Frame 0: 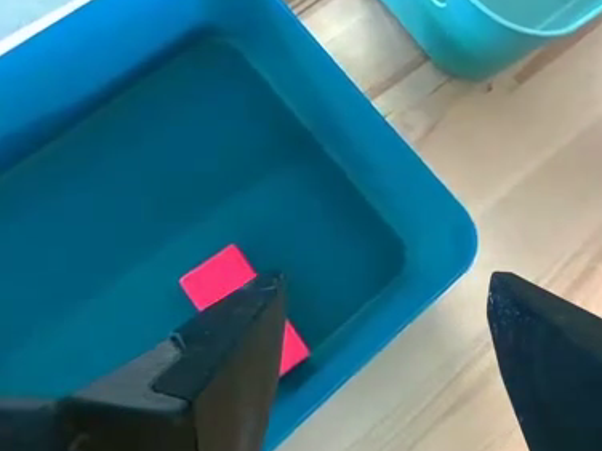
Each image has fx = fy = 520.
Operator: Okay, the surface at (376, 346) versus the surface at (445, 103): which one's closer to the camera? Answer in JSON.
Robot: {"estimate": "surface at (376, 346)"}
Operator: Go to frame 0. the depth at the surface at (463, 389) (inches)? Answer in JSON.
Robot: {"estimate_in": 10.4}
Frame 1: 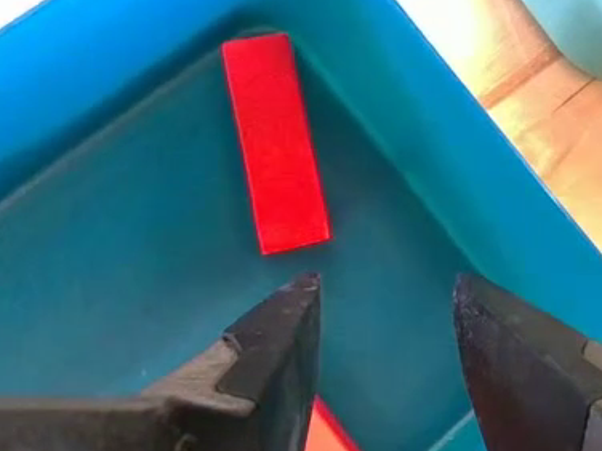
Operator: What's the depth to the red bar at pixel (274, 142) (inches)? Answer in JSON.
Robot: {"estimate_in": 7.1}
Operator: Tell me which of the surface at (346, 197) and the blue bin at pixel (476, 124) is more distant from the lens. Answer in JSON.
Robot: {"estimate": "surface at (346, 197)"}
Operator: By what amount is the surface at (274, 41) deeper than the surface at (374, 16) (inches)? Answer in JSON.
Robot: {"estimate_in": 1.5}
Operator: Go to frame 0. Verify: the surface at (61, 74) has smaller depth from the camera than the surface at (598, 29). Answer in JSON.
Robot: {"estimate": true}
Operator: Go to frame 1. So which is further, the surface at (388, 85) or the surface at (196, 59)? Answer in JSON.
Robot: {"estimate": "surface at (196, 59)"}
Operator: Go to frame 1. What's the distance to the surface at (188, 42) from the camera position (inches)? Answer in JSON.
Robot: {"estimate_in": 7.3}
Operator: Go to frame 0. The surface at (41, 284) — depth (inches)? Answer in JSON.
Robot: {"estimate_in": 10.3}
